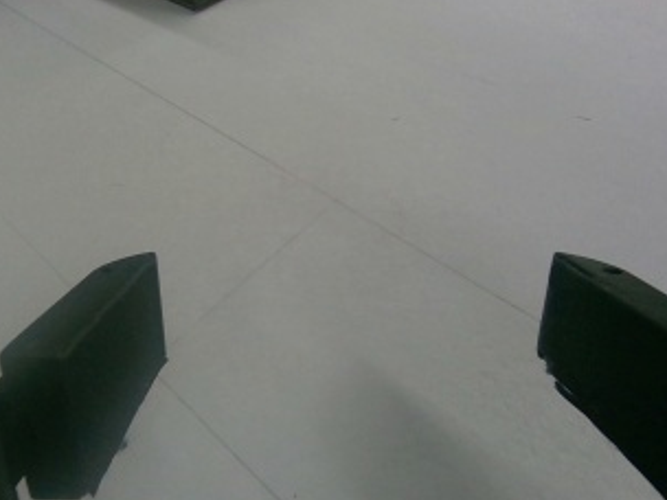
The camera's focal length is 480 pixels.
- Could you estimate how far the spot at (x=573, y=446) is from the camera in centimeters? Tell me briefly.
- Roughly 13.7 centimetres from the viewpoint.
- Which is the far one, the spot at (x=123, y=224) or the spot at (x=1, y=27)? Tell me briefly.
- the spot at (x=1, y=27)
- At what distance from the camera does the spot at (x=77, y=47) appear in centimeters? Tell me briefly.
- The camera is 26.6 centimetres from the spot at (x=77, y=47).
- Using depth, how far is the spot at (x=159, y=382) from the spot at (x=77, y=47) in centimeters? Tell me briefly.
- Approximately 21.9 centimetres.
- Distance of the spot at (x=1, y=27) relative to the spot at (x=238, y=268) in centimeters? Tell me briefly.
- roughly 24.8 centimetres
